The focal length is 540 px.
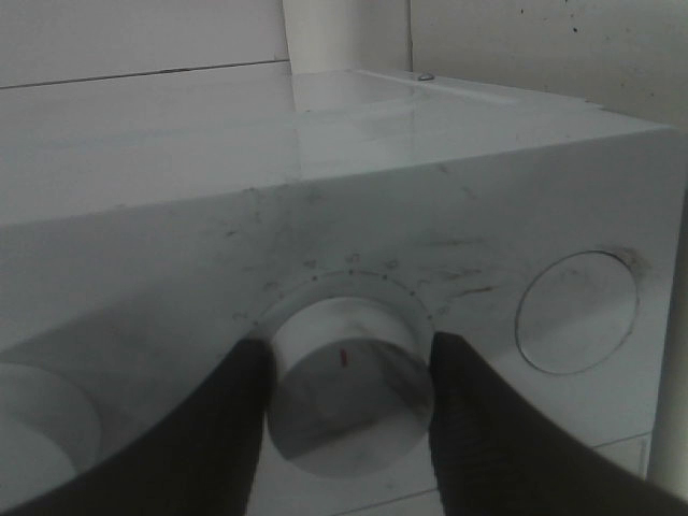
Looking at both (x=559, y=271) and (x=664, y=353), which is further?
(x=664, y=353)

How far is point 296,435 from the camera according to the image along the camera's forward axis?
0.112 m

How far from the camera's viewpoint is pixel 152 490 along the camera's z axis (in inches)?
2.51

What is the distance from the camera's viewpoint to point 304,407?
0.362 ft

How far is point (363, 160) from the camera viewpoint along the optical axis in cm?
12.4

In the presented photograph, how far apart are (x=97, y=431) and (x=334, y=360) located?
0.055 m

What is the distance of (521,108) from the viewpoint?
0.564 feet

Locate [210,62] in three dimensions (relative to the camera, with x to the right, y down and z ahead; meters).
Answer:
(-0.199, -0.259, 0.804)

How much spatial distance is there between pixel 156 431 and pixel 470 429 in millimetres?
49

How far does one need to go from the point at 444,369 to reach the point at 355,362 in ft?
0.061

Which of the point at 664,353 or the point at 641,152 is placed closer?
the point at 641,152

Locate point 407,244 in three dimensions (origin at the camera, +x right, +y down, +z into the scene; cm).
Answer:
(1.5, 0.2, 12.3)

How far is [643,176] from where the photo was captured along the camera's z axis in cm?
13.2

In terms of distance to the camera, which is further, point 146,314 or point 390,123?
point 390,123

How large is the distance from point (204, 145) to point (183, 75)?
2.303ft

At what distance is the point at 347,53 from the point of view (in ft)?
1.744

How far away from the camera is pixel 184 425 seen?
8.1cm
